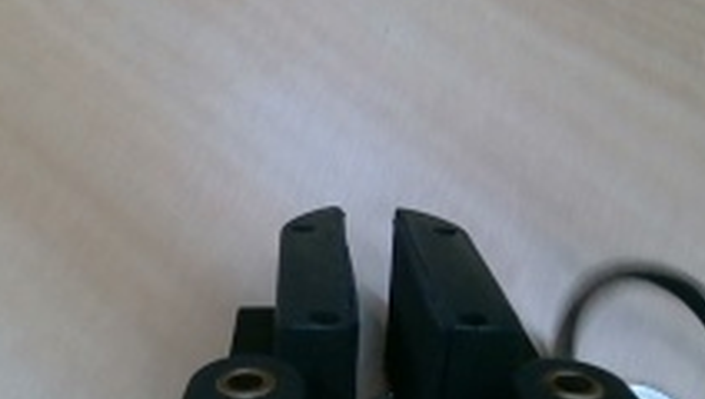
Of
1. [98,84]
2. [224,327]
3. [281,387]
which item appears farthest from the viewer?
[98,84]

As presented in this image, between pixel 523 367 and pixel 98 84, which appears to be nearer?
pixel 523 367

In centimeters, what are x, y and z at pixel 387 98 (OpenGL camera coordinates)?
(0.6, 1.8, -13.1)

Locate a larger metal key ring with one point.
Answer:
[670,360]

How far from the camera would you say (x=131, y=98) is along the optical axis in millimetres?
128

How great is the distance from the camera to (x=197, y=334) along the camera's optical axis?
4.26 inches

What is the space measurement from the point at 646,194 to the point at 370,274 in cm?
5.0

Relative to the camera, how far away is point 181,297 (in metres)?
0.111

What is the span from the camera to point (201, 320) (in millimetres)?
109

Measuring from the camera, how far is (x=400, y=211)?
95 mm

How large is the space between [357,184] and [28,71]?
2.52 inches

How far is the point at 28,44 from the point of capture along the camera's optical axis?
133 millimetres

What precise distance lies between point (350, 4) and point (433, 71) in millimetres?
22

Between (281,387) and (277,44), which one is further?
(277,44)

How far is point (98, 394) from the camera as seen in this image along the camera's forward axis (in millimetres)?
103

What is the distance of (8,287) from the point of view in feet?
0.362

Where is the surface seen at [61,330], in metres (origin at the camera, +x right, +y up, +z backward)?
(-0.045, -0.020, -0.107)

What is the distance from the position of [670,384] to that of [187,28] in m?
0.102
